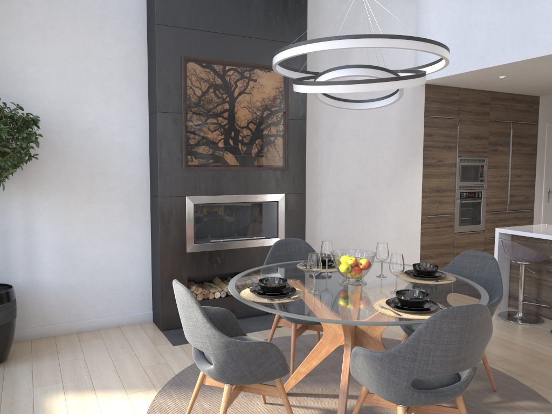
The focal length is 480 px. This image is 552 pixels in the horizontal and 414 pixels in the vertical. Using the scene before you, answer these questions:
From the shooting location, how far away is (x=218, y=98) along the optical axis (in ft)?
14.2

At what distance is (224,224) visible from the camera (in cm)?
449

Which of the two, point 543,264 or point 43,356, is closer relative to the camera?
point 43,356

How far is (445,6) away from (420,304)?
429 cm

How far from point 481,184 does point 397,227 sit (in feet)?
5.15

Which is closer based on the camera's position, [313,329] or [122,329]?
[313,329]

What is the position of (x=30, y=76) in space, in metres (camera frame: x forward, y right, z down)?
(3.93, -2.02, -1.07)

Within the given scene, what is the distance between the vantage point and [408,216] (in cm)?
596

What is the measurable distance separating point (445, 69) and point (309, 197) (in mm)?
2136

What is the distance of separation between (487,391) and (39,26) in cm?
436

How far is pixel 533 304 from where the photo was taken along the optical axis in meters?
4.80

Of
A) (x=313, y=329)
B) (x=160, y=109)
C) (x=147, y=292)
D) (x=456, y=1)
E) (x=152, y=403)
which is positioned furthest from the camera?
(x=456, y=1)

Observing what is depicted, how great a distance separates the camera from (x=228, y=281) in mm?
4743

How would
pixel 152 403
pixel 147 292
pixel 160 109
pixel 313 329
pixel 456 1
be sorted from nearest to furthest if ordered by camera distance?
pixel 152 403 < pixel 313 329 < pixel 160 109 < pixel 147 292 < pixel 456 1

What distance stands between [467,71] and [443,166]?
1.37 m

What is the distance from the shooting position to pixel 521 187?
6913 mm

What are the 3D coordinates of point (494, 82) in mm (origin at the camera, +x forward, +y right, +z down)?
(5793, 2649, -1512)

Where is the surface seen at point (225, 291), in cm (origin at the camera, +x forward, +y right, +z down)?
(463, -49, 82)

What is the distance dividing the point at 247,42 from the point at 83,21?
55.9 inches

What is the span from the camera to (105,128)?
423 cm

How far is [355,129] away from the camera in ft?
18.0

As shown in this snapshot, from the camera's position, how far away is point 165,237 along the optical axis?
423 cm

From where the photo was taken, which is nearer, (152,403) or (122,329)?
(152,403)
